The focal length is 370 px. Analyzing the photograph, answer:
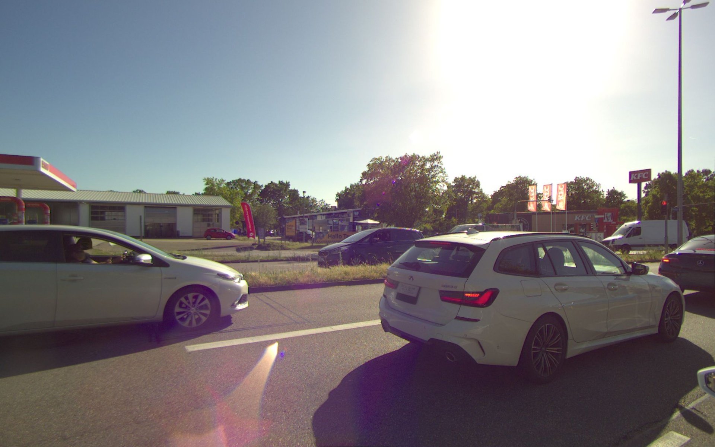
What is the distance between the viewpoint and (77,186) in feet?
177

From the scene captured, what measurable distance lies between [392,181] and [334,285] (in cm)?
2452

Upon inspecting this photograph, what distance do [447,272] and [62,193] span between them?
193 ft

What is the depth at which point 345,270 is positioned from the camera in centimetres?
1011

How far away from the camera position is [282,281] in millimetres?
8808

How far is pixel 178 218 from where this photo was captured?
51.7 meters

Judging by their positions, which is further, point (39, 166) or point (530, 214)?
point (530, 214)

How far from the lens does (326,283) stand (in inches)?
365

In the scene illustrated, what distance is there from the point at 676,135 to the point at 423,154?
17.6 meters

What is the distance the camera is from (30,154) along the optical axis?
25.9 metres

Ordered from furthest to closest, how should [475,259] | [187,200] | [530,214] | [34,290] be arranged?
[530,214] > [187,200] > [34,290] > [475,259]

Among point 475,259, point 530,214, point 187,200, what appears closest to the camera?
point 475,259

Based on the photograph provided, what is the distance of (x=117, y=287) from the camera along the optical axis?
4.72 meters

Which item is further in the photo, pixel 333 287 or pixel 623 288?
pixel 333 287

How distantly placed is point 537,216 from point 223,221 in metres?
60.4

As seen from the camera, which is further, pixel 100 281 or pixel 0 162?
pixel 0 162

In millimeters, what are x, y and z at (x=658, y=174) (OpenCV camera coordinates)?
(47841, -8014, 58863)

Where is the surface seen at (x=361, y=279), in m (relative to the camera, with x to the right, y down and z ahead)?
(0.03, 1.38, 9.94)

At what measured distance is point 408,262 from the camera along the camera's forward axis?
3955 mm

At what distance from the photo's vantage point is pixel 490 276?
3.48 metres

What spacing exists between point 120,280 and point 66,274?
1.85 ft

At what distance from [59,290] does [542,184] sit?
62.1 m

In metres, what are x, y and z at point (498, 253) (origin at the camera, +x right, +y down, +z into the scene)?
(1.37, 0.26, 3.62)
